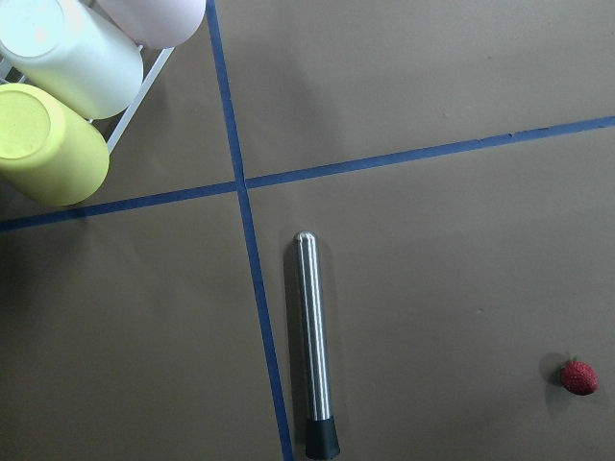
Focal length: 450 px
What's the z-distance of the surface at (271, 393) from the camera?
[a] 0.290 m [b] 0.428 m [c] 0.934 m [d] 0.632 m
b
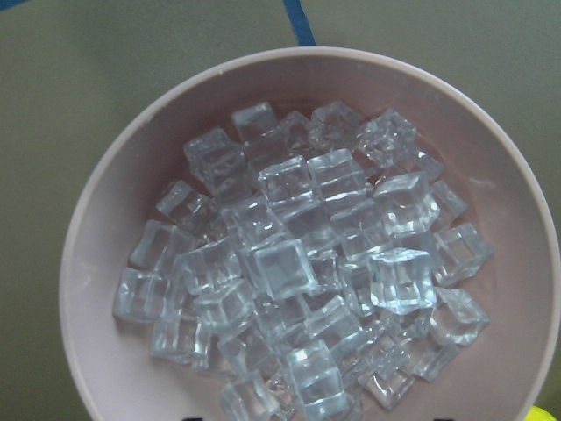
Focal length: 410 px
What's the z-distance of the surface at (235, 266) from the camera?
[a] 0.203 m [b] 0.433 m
a
